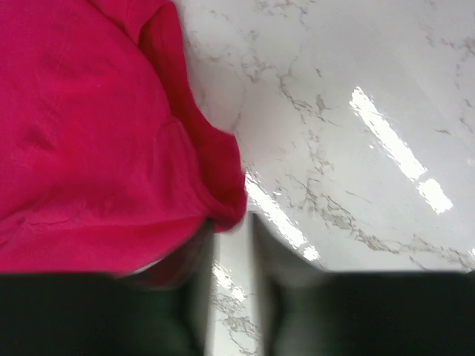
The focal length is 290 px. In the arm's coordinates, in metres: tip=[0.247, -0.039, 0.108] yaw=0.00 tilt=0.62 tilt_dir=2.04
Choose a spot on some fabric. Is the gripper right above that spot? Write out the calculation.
Fabric: at (89, 133)
Going straight down, the gripper lands at: (270, 167)
Error right in the picture ≈ -0.167 m
Error up in the picture ≈ 0.024 m
Picture right, in the arm's axes = (cos(yaw), sin(yaw)) = (cos(0.00), sin(0.00)) = (1.000, 0.000)
Picture up, in the arm's axes = (-sin(yaw), cos(yaw)) = (0.000, 1.000)
Move = error right · picture right + error up · picture up = -0.167 · (1.000, 0.000) + 0.024 · (0.000, 1.000) = (-0.167, 0.024) m
Goal = tip + move = (0.247, -0.039) + (-0.167, 0.024) = (0.080, -0.015) m
Length of the move = √((-0.167)² + 0.024²) = 0.169 m
Lined up (within 0.02 m)? 0.169 ≥ 0.02, so no
